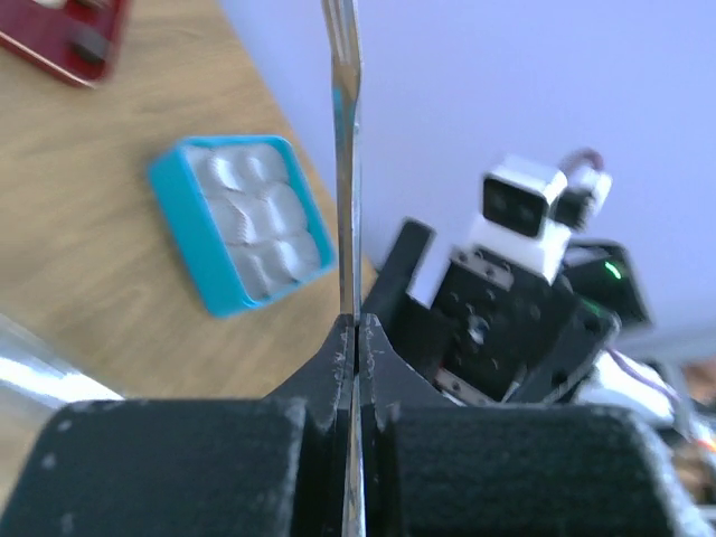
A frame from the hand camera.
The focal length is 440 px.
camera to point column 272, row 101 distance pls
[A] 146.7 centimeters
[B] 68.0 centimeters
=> [B]
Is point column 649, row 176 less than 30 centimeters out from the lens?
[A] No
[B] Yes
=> [A]
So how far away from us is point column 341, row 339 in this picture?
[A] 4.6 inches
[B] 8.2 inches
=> [A]
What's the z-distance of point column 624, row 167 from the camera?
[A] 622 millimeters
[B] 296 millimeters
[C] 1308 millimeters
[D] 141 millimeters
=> [A]
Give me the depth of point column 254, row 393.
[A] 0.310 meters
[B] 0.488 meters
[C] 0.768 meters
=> [B]
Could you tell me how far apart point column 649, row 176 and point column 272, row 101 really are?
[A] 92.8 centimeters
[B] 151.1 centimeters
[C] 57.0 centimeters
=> [C]
